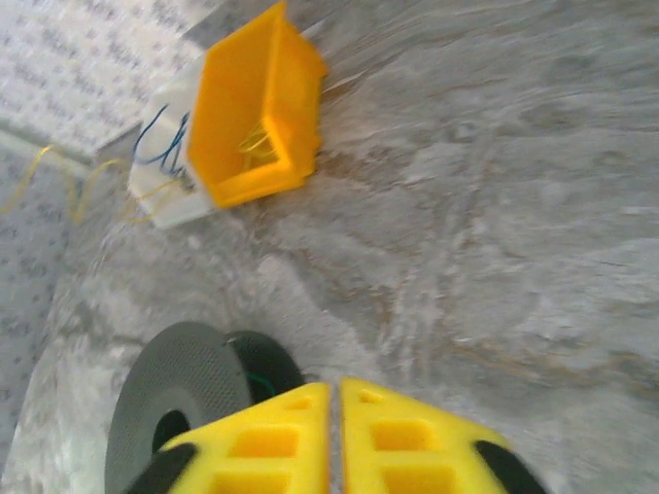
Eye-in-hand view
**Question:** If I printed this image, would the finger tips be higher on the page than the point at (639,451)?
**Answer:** yes

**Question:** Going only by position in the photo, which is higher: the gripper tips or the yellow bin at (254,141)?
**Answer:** the yellow bin at (254,141)

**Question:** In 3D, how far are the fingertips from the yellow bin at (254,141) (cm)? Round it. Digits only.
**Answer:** 40

